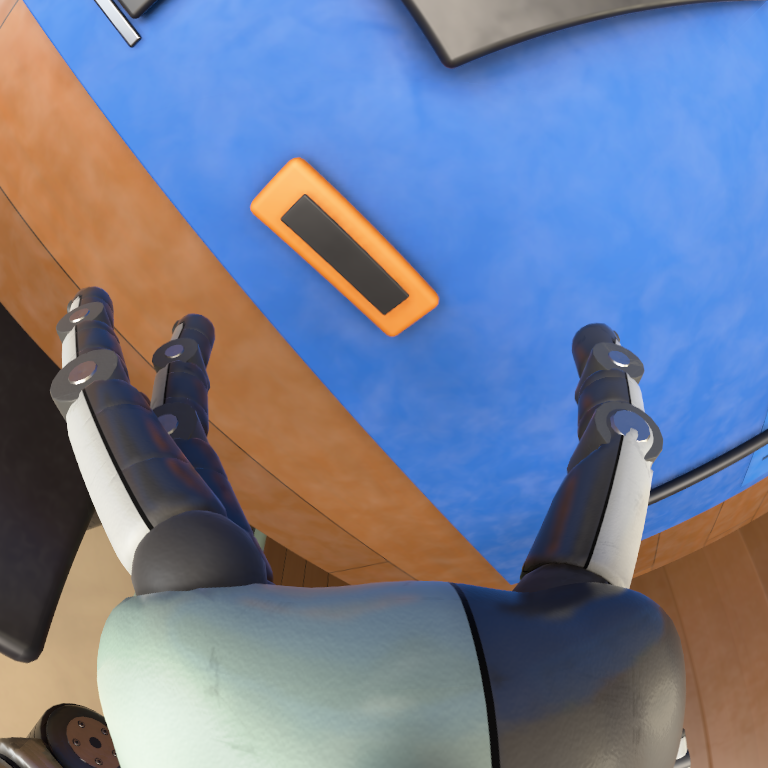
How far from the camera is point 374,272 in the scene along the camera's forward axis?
227mm

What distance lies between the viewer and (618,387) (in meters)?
0.098

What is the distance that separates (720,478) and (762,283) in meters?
0.347

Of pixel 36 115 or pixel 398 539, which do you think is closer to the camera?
pixel 36 115

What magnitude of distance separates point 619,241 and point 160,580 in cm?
28.9

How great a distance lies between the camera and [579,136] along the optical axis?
179 millimetres

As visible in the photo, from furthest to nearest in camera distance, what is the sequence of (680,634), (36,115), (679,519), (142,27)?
(680,634) → (679,519) → (36,115) → (142,27)

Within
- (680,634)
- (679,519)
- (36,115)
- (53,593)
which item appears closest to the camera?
(36,115)

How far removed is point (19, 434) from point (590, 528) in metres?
0.710

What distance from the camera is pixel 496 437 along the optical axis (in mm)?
347

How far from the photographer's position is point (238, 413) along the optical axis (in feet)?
1.121

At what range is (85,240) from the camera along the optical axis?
0.738 ft

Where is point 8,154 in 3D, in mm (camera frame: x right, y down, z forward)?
(-299, -183, 165)

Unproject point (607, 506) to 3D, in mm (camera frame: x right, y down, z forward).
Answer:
(45, 25, 67)

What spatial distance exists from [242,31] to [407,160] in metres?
0.126

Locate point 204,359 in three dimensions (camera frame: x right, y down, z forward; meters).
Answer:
(-0.059, -0.008, 0.120)

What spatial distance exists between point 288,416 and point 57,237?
0.261m

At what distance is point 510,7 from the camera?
11.6 centimetres

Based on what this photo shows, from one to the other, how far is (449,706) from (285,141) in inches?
9.49

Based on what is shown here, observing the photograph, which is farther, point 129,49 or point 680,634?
point 680,634

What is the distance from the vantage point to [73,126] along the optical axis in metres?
0.167

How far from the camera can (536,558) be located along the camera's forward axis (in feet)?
0.217
